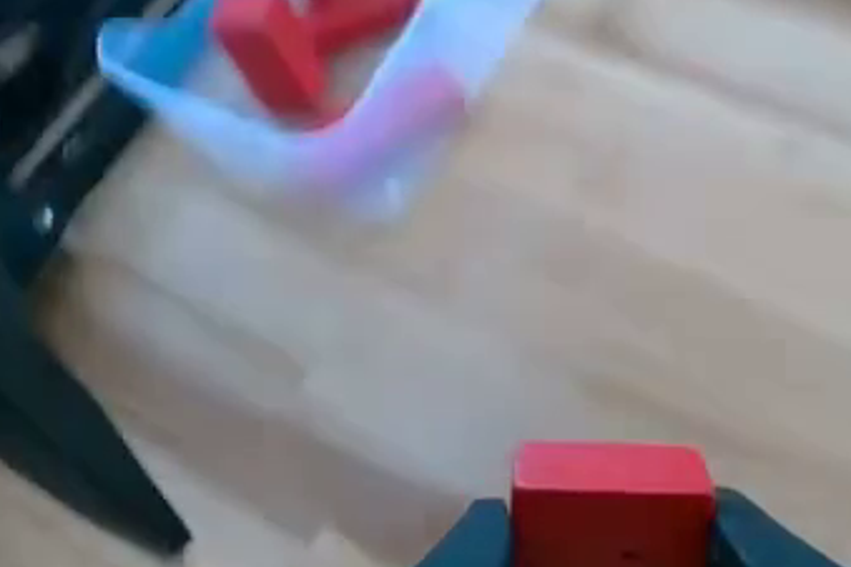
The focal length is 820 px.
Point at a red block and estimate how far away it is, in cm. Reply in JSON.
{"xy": [262, 33], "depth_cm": 37.7}
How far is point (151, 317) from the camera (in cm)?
40.3
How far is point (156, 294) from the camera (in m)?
0.408
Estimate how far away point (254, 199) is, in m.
0.418
